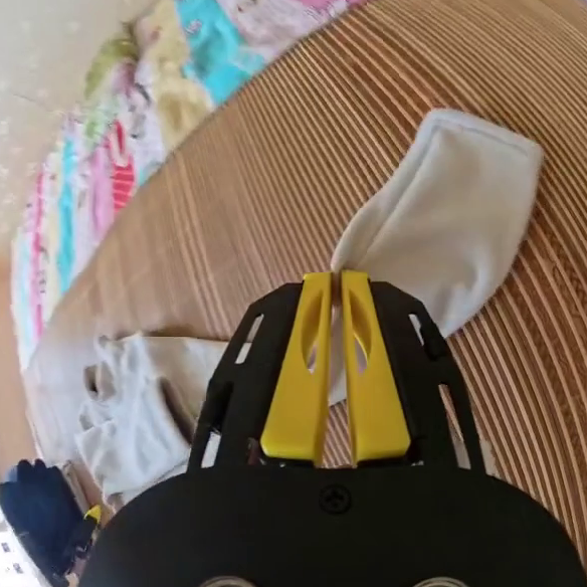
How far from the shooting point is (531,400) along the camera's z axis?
15.3 centimetres

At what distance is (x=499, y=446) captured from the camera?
16.2cm

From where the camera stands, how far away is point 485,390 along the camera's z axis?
0.171 metres

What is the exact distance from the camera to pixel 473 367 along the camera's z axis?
17.5 cm

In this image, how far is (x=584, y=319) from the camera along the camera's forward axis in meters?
0.137

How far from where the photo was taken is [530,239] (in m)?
0.160

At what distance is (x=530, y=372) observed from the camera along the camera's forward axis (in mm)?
156

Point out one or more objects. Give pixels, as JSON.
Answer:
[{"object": "sleeve", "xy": [450, 217]}]
